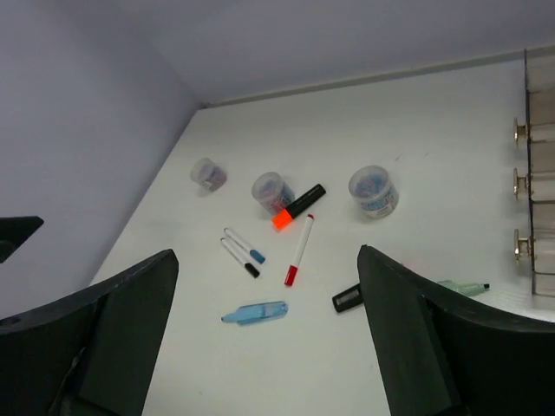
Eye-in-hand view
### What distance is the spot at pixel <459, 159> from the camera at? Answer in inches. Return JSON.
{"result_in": 19.0}

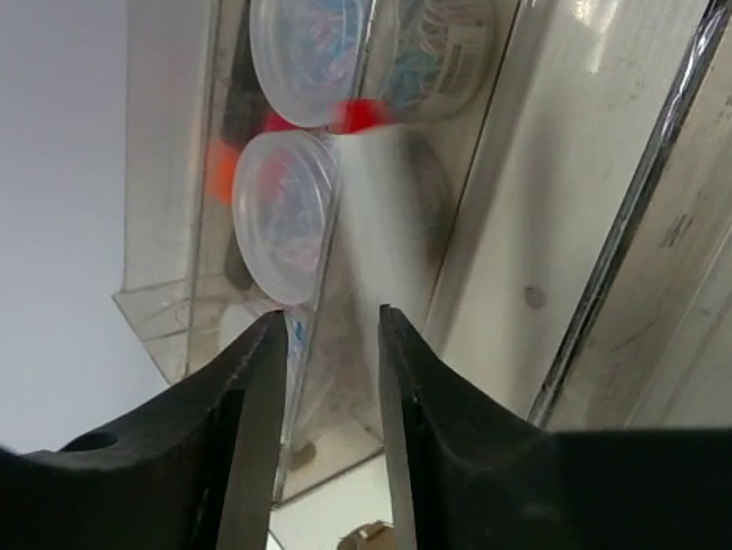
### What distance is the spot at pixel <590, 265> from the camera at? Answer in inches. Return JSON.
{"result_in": 7.3}

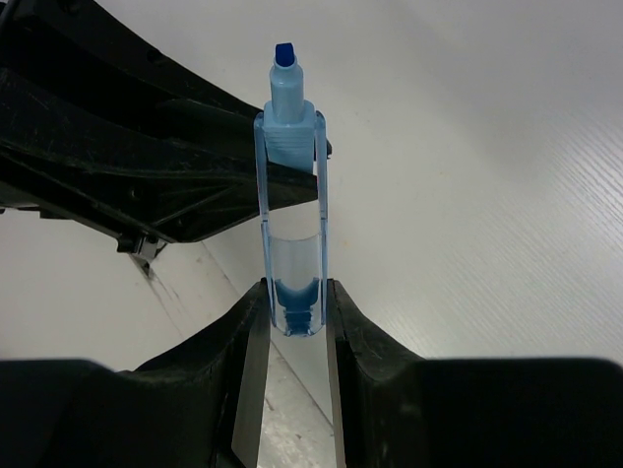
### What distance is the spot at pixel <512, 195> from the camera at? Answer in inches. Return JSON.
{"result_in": 13.2}

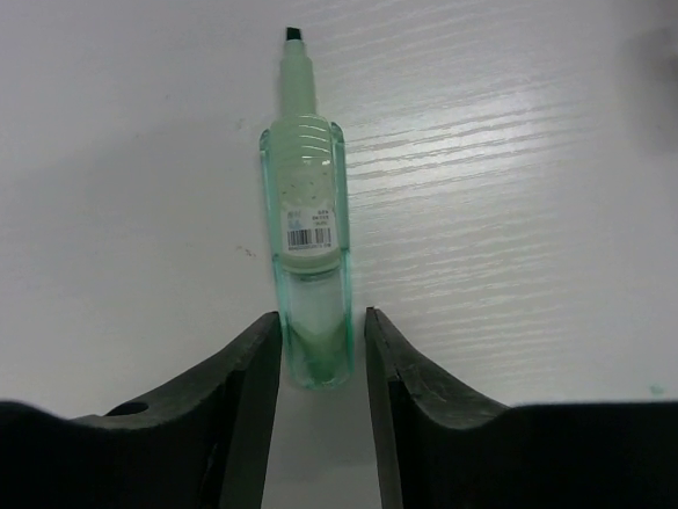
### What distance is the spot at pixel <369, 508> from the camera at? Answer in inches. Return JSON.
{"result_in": 5.8}

